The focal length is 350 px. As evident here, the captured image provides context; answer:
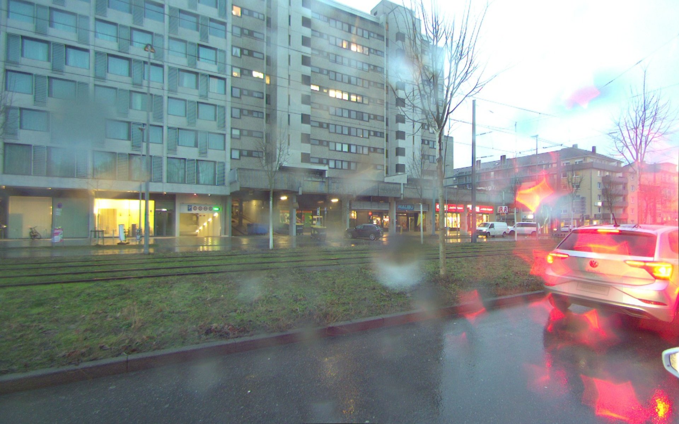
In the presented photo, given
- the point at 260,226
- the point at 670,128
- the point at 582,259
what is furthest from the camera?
the point at 260,226

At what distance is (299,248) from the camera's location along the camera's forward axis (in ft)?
50.8

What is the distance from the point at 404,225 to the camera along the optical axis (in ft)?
177

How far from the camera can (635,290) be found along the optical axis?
15.1ft

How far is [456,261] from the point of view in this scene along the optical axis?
1062cm

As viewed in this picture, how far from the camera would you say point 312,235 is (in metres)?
35.4

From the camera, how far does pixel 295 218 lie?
46.4 meters

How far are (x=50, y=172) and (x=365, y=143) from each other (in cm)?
4230

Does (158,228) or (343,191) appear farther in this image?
(343,191)

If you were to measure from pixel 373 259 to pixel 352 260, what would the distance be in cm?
70

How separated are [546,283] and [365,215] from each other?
152 ft

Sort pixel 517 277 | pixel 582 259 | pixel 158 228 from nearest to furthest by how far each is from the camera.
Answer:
pixel 582 259, pixel 517 277, pixel 158 228

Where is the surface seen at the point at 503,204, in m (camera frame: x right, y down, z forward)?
(26.49, -1.58, 57.09)

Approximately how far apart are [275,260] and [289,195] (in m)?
30.8

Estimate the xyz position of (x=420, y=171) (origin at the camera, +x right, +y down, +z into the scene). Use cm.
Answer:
(507, -265, 2248)

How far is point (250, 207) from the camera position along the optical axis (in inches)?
2159

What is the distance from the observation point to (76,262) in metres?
9.79

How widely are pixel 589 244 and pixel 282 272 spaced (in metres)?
6.02

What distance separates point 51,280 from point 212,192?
31.9 meters

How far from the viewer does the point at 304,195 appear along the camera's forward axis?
47087 mm

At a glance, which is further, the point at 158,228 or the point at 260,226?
the point at 260,226

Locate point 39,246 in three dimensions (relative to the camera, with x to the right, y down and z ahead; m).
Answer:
(-20.07, 2.01, 23.06)

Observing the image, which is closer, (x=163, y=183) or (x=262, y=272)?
(x=262, y=272)
